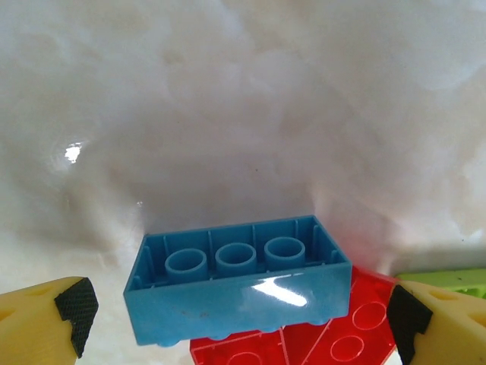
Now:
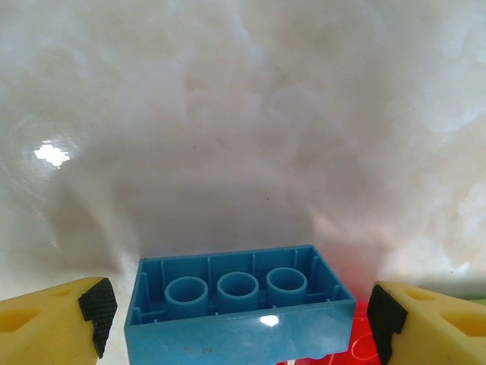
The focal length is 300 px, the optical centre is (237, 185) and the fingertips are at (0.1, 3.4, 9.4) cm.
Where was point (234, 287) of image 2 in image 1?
[232, 257]
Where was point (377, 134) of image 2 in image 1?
[366, 97]
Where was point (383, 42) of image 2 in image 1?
out of view
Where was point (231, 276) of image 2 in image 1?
[229, 247]
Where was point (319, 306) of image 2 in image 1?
[314, 269]
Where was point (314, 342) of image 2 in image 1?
[310, 306]
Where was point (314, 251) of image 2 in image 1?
[315, 220]
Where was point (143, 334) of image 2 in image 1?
[142, 298]
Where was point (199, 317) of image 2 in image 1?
[195, 282]
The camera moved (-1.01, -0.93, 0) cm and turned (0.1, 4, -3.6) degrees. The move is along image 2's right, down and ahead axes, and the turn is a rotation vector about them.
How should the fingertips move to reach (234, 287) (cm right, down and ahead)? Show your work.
In image 1: (232, 257)
Lens distortion: small
Without the rotation = (232, 257) rotated by (-0.1, -4, 3.6) degrees = (206, 257)
Disparity in y = 257 - 287 = -30 px
Pixels from centre = 257 - 185 = 72 px
Depth = (focal length · move down - pixels from centre · move ahead) / disparity = (300 · (-0.93) - 72 · 0) / (-30) = (-279 - 0) / (-30) = -279 / (-30) = 9.3 cm
Right of the camera = (x - centre x) · depth / focal length = (234 - 237) · 9.3 / 300 = -0.1 cm
Down from the camera = (y - centre y) · depth / focal length = (287 - 185) · 9.3 / 300 = 3.2 cm
Offset = (right, down, depth) - fingertips = (-0.1, 3.2, 9.3) - (0.1, 3.4, 9.4) = (-0.2, -0.2, -0.1) cm
If I closed now, would that point be between the fingertips? yes
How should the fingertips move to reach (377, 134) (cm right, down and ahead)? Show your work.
In image 1: (366, 97)
Lens distortion: small
Without the rotation = (366, 97) rotated by (-0.1, -4, 3.6) degrees = (347, 107)
Disparity in x = 347 - 377 = -30 px
Pixels from centre = 347 - 237 = 110 px
Depth = (focal length · move right - pixels from centre · move ahead) / disparity = (300 · (-1.01) - 110 · 0) / (-30) = (-303 - 0) / (-30) = -303 / (-30) = 10.1 cm
Right of the camera = (x - centre x) · depth / focal length = (377 - 237) · 10.1 / 300 = 4.7 cm
Down from the camera = (y - centre y) · depth / focal length = (134 - 185) · 10.1 / 300 = -1.7 cm
Offset = (right, down, depth) - fingertips = (4.7, -1.7, 10.1) - (0.1, 3.4, 9.4) = (4.6, -5.1, 0.7) cm
If I closed now, would that point be between the fingertips? no
